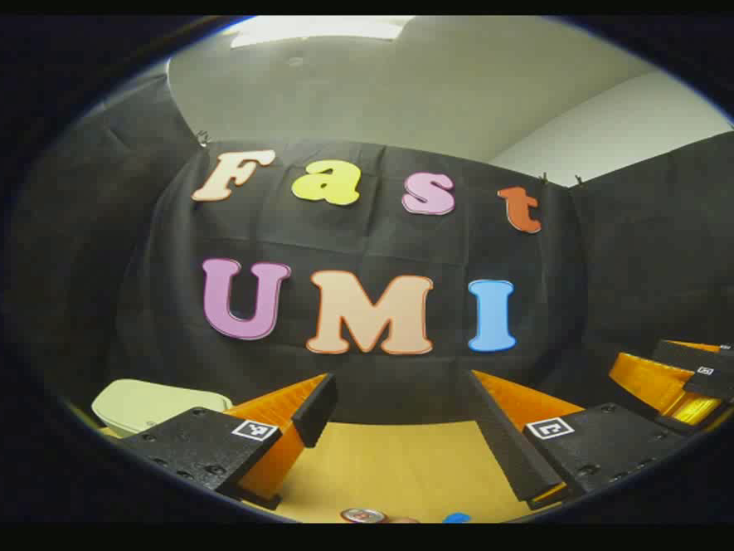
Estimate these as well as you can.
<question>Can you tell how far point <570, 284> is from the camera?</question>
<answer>76.9 centimeters</answer>
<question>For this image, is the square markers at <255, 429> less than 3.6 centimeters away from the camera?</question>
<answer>No</answer>
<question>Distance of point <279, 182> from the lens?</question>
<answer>88.3 centimeters</answer>
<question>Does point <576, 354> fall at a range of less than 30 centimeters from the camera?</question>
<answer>No</answer>
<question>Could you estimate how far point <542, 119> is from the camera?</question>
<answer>151.6 centimeters</answer>
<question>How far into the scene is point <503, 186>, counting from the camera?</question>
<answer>92.0 centimeters</answer>
